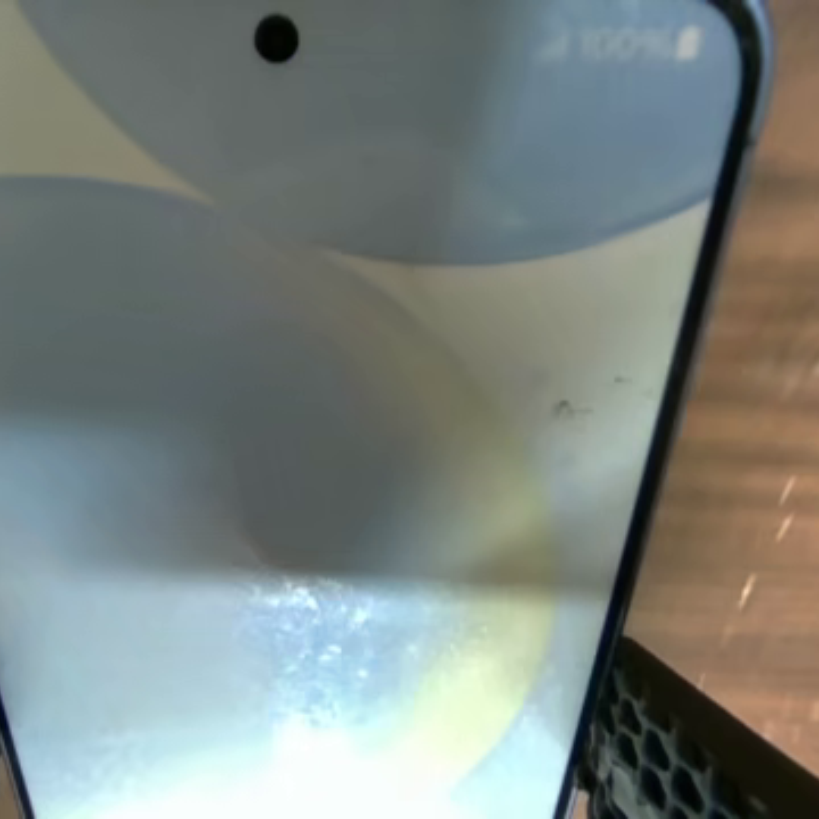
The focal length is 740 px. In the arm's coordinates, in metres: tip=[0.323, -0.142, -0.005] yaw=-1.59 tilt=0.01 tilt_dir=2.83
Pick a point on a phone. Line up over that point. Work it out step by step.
Phone: at (292, 242)
Spot straight below the gripper: (299, 672)
Offset right in the image ~ -0.001 m
Offset up in the image ~ 0.058 m
Image right, in the arm's axes = (cos(yaw), sin(yaw)) = (cos(-1.59), sin(-1.59)) = (-0.019, -1.000)
Image up, in the arm's axes = (-sin(yaw), cos(yaw)) = (1.000, -0.019)
Move = offset right * image right + offset up * image up = -0.001 * (-0.019, -1.000) + 0.058 * (1.000, -0.019) = (0.058, 0.000) m
Target = tip + move = (0.323, -0.142) + (0.058, 0.000) = (0.381, -0.142) m
Length of the move = sqrt(0.058**2 + 0.000**2) = 0.058 m
Lined up before moving (within 0.02 m)? 0.058 >= 0.02, so no
